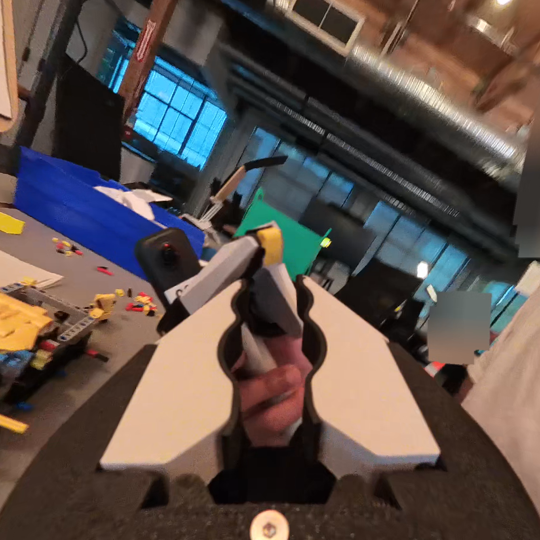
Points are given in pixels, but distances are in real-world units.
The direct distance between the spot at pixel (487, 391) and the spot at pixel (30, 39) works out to 224 inches.
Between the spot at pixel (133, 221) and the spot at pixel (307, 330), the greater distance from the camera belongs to the spot at pixel (133, 221).
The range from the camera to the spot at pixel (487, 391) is 10 inches.
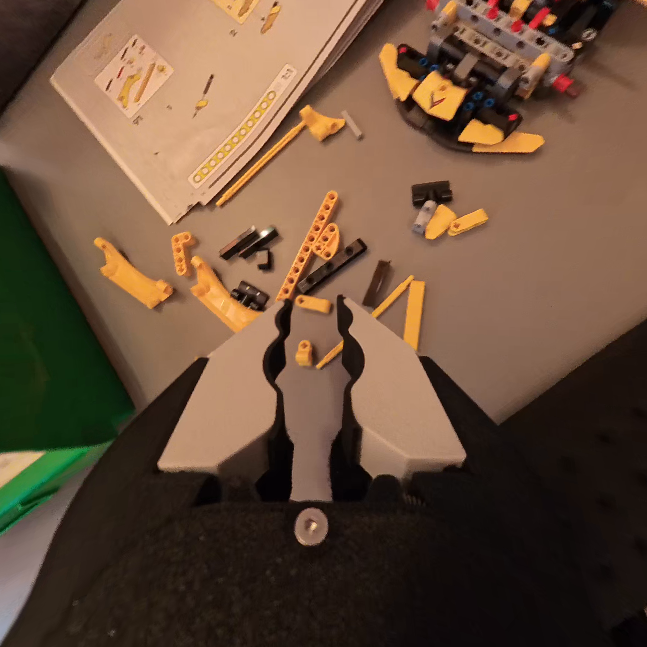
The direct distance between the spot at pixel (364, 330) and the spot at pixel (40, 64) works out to 15 inches.
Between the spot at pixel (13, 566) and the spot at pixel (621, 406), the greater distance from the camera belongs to the spot at pixel (13, 566).
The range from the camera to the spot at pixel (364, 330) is 4 inches.
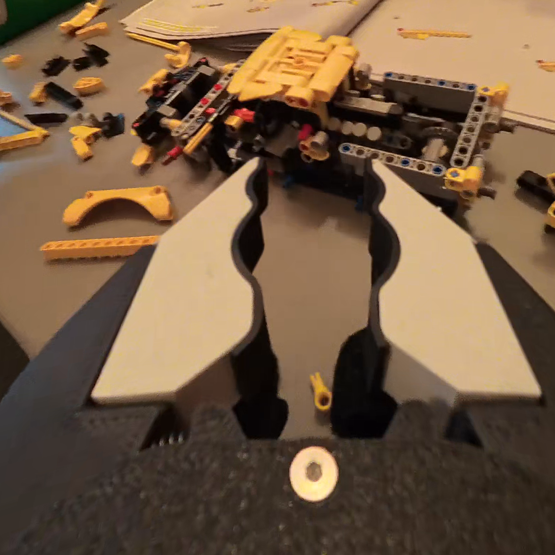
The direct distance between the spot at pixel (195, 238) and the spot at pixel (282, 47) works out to 7 inches.
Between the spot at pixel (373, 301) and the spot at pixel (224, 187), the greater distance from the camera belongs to the spot at pixel (224, 187).
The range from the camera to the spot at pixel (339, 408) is 7 inches.
